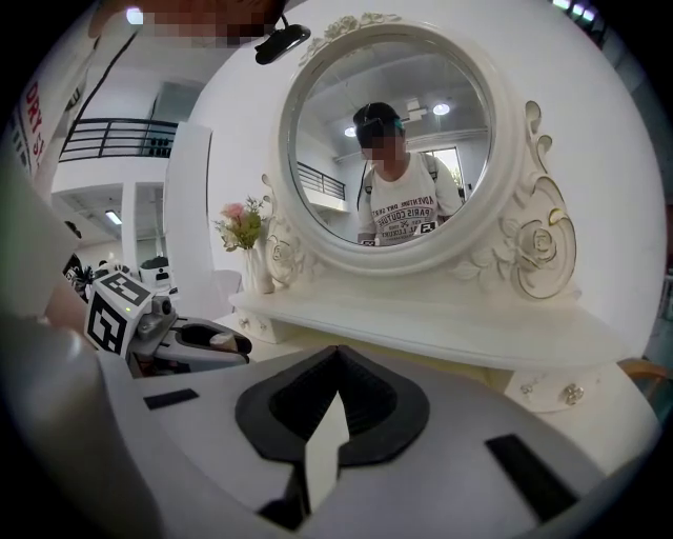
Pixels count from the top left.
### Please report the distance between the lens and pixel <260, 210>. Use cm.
around 42.8 cm

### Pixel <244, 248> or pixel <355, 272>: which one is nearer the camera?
pixel <355, 272>

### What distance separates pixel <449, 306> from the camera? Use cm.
around 22.9 cm

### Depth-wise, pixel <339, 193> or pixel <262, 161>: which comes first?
pixel <339, 193>

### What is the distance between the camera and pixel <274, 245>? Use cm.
around 41.8 cm

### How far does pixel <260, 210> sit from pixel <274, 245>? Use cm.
around 12.4 cm

